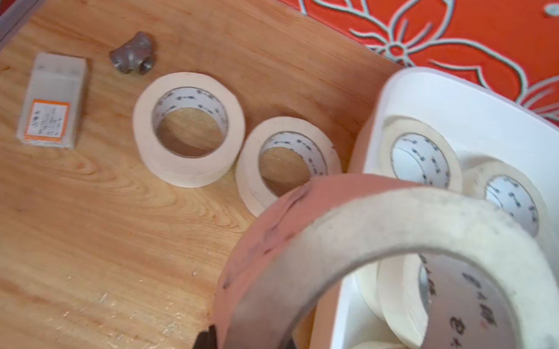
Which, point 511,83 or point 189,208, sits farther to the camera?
point 511,83

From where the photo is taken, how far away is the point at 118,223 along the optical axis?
27.1cm

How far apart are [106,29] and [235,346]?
398 millimetres

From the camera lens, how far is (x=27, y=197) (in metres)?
0.249

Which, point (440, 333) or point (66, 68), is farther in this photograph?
point (66, 68)

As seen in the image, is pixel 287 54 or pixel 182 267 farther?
pixel 287 54

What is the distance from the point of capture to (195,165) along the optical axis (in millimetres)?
283

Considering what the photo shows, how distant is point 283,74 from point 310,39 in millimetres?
78

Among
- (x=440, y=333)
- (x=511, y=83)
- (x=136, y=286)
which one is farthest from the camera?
(x=511, y=83)

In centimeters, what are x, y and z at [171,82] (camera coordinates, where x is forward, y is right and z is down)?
(30.4, -11.8, -9.3)

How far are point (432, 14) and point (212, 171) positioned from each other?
376mm

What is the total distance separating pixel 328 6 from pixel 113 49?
0.317 metres

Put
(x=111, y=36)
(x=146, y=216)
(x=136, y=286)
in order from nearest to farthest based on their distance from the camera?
(x=136, y=286) < (x=146, y=216) < (x=111, y=36)

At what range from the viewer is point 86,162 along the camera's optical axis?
279 millimetres

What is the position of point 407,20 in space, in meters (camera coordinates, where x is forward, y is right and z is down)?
(0.453, 0.180, -0.208)

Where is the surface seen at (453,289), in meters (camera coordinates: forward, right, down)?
(0.105, 0.058, 0.037)

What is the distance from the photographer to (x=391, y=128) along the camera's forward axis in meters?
0.380

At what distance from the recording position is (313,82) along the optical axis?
41.6 cm

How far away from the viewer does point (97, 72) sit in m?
0.315

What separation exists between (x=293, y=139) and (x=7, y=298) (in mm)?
314

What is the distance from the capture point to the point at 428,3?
0.429 meters

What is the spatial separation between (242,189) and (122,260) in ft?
0.452

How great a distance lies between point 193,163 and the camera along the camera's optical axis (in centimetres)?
28.3
